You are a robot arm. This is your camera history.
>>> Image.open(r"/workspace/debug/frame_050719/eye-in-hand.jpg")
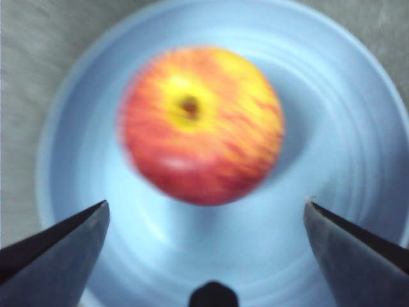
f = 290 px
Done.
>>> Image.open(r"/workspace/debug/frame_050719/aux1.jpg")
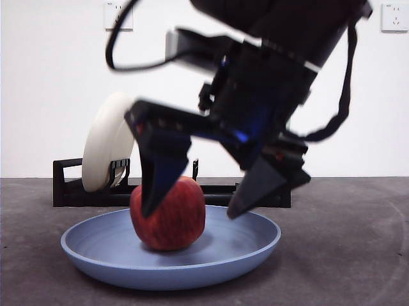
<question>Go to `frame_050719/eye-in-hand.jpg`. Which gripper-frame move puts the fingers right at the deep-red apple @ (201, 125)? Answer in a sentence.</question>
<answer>0.3cm left, 4.4cm up and 1.3cm back to get there.</answer>
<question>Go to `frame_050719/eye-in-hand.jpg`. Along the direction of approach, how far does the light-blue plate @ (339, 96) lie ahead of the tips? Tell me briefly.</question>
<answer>The light-blue plate @ (339, 96): 5.6cm.</answer>
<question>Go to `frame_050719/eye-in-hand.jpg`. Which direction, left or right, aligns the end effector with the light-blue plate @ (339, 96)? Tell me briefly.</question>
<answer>Right, judging by the image.</answer>
